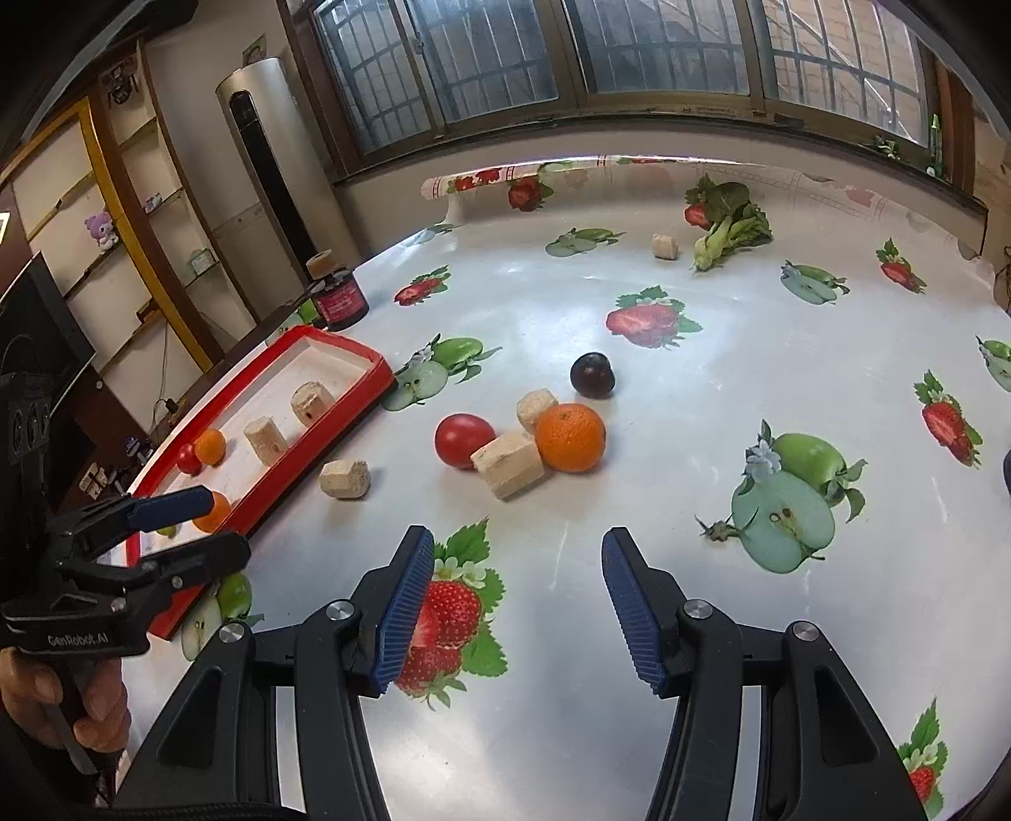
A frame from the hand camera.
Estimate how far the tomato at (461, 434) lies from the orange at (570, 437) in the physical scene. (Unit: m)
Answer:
The estimated distance from the tomato at (461, 434) to the orange at (570, 437) is 0.060 meters.
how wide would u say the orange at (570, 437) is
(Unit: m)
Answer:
The physical width of the orange at (570, 437) comes out to 0.035 meters.
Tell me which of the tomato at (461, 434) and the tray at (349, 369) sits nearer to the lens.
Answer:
Weighing the tomato at (461, 434) against the tray at (349, 369) for camera distance, the nearer is the tomato.
